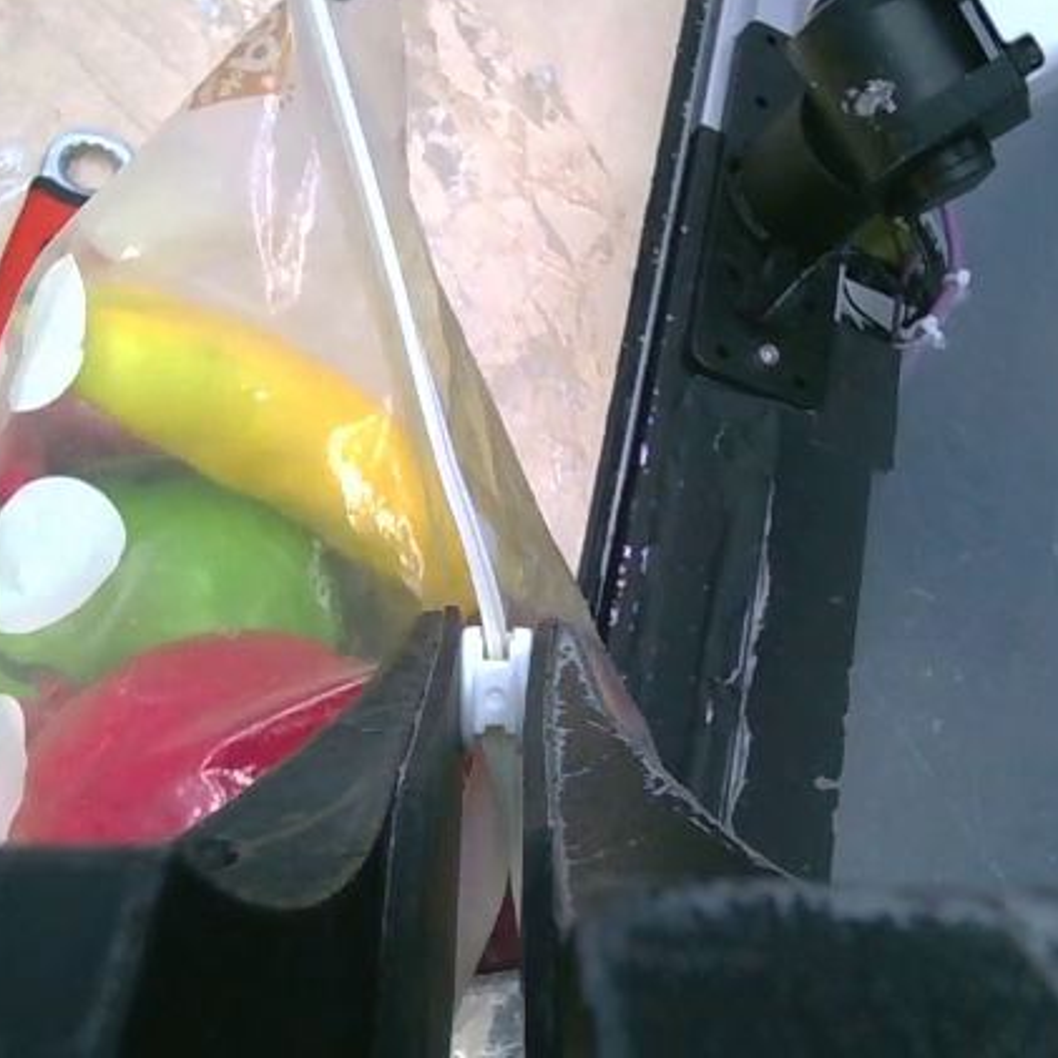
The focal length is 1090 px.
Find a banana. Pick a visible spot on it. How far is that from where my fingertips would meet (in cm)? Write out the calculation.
Where the fingertips would meet: at (503, 639), depth ≈ 14.8 cm
Banana: at (207, 385), depth ≈ 18.5 cm
Ahead = object depth − fingertip depth = 18.5 − 14.8 = 3.7 cm
Right of the fingertips ≈ -5.2 cm
Down from the fingertips ≈ -3.7 cm
Distance = √(ahead² + right² + down²) = √(3.7² + (-5.2)² + (-3.7)²) = 7.4 cm
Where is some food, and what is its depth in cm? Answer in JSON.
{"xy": [139, 561], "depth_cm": 17.7}
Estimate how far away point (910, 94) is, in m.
0.385
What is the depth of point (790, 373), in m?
0.488
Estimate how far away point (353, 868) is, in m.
0.067
